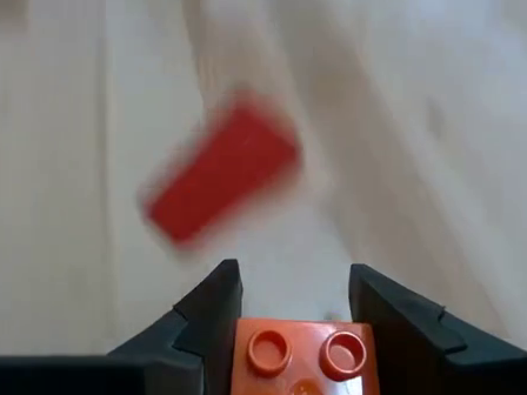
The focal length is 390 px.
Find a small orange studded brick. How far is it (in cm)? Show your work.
Position in the image: (304, 367)
Opposite edges: (233, 370), (375, 370)
Apparent span = 375 − 233 = 142 px
Real span ≈ 3.0 cm
Depth = focal length × real span / apparent span = 390 × 3.0 / 142 = 8.2 cm
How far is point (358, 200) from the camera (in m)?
0.149
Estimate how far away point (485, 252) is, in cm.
13.7
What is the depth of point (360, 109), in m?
0.175
